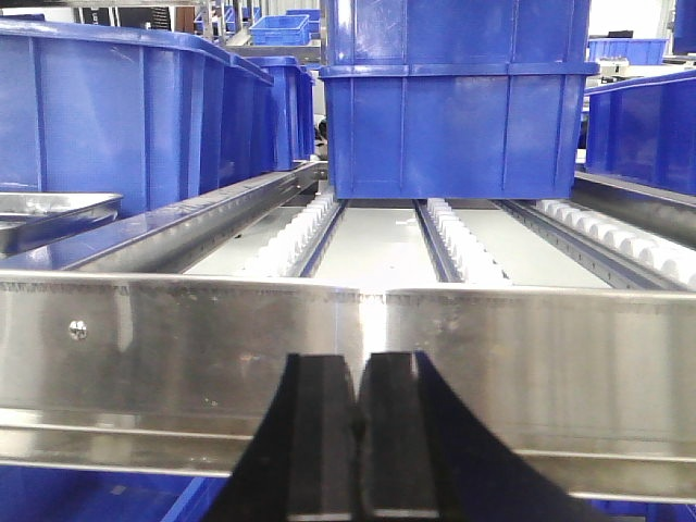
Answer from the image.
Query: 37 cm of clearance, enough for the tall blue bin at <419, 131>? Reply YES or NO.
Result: YES
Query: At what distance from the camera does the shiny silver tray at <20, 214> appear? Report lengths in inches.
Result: about 16.3 in
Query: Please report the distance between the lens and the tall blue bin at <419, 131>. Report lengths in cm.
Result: about 70.5 cm
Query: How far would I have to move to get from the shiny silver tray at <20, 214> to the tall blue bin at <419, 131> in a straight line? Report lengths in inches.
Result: about 18.3 in
